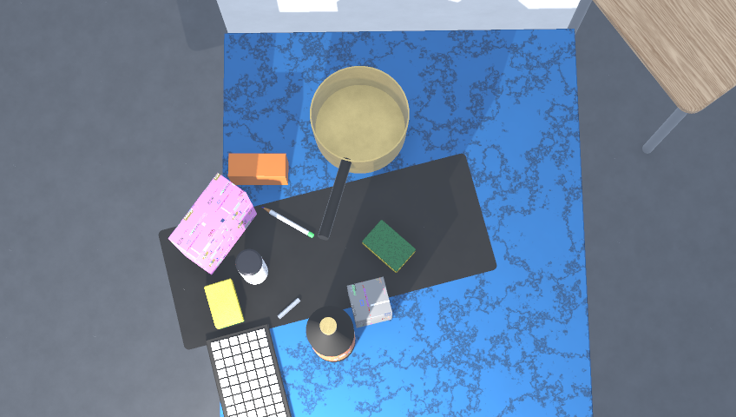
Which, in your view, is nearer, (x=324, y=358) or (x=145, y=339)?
(x=324, y=358)

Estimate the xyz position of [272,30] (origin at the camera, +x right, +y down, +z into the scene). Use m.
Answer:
(-0.216, -0.401, 2.719)

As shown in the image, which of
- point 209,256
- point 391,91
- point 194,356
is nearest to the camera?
point 209,256

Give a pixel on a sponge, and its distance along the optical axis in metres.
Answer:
[224, 303], 2.421 metres

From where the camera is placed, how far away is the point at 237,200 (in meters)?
2.278

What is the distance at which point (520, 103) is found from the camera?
2537 mm

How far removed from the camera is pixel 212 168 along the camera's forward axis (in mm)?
3390

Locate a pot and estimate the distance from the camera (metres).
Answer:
(357, 126), 2.525 metres

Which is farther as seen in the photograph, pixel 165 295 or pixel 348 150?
pixel 165 295

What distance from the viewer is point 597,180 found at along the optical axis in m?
3.379

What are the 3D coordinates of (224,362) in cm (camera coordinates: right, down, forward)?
(-28.9, 31.0, 242.1)

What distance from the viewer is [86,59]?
3454 millimetres

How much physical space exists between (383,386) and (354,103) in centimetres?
59.0

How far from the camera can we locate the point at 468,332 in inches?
96.24

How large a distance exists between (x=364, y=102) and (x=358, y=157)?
4.76 inches

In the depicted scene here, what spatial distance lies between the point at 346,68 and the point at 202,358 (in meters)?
1.173

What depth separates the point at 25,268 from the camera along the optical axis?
3.338m

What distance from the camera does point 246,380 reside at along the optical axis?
2413 millimetres

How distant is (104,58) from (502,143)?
4.675 feet
